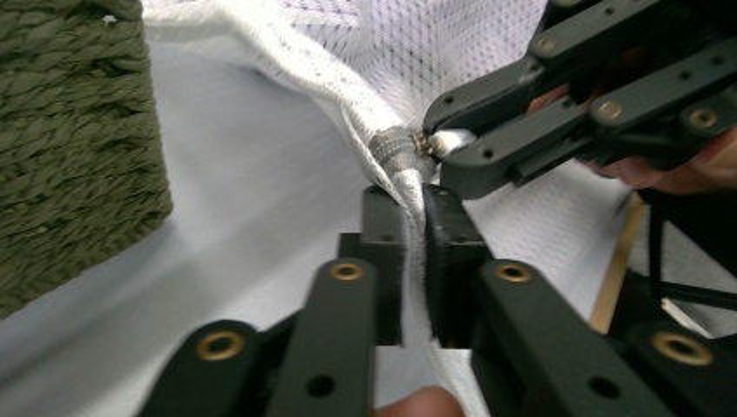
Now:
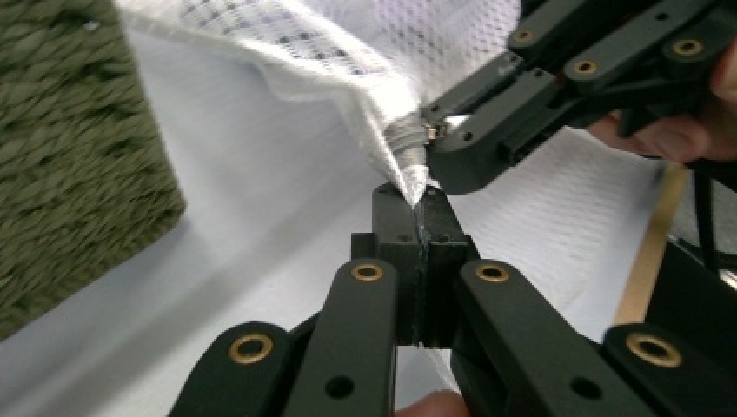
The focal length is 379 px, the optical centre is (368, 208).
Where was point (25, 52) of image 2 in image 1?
[38, 41]
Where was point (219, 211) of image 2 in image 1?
[205, 214]
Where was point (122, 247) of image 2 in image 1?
[102, 248]
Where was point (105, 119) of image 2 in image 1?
[103, 115]
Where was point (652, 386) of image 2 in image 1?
on the gripper
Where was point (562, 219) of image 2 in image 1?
[536, 244]
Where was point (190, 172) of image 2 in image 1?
[176, 172]
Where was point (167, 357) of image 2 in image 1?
[144, 367]
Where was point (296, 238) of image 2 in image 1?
[283, 248]
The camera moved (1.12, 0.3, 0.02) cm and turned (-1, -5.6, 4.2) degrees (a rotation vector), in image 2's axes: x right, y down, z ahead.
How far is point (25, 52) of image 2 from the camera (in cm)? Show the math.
Match in image 1: (38, 41)
Lens distortion: small
Without the rotation = (38, 41) rotated by (1, 5.6, -4.2) degrees = (86, 68)
Disparity in x = 86 - 25 = 61 px
Pixels from centre = 86 - 368 = -282 px
Depth = (focal length * move right - pixels from centre * move ahead) / disparity = (379 * 1.12 - (-282) * 0.02) / 61 = (424.48 - (-5.64)) / 61 = 430.12 / 61 = 7.1 cm
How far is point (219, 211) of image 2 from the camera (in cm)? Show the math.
Match in image 1: (205, 214)
Lens distortion: small
Without the rotation = (205, 214) rotated by (1, 5.6, -4.2) degrees = (248, 217)
Disparity in x = 248 - 219 = 29 px
Pixels from centre = 248 - 368 = -120 px
Depth = (focal length * move right - pixels from centre * move ahead) / disparity = (379 * 1.12 - (-120) * 0.02) / 29 = (424.48 - (-2.4)) / 29 = 426.88 / 29 = 14.7 cm
